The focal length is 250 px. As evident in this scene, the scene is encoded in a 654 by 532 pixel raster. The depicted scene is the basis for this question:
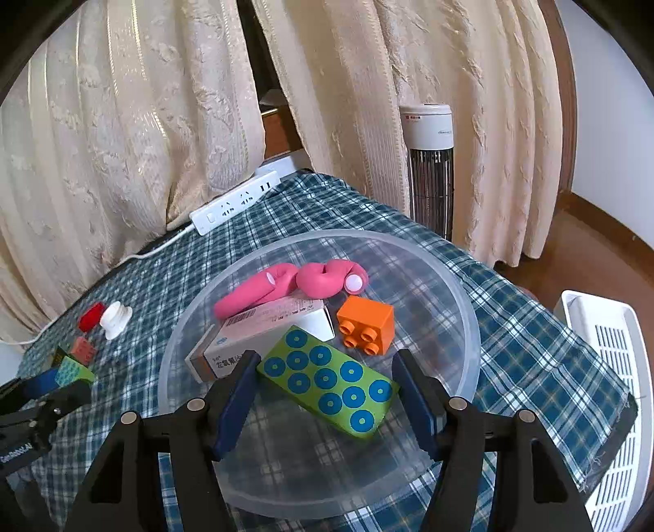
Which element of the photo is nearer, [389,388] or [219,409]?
[219,409]

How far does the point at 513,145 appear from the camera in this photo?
0.634m

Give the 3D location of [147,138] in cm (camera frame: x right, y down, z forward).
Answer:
(-33.9, -28.0, 31.6)

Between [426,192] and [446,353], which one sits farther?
[426,192]

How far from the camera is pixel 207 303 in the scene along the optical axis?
0.694 feet

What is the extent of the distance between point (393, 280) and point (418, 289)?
25 millimetres

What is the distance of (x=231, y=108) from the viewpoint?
1.015ft

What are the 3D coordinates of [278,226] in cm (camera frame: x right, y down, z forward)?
(-7.1, -8.8, 34.6)

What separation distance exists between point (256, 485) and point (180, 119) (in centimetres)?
57.5

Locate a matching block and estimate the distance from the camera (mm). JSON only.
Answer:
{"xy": [327, 379], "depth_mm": 104}

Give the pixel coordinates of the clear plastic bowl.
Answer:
(466, 311)

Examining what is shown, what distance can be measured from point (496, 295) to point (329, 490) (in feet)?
0.597

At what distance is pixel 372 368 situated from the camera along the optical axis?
16.0 cm

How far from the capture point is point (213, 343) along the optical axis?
15.6 cm

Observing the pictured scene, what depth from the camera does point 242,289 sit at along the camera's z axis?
19.1 centimetres

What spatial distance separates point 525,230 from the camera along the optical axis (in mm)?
881

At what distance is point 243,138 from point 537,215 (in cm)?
124.2

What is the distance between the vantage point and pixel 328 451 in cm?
12.5
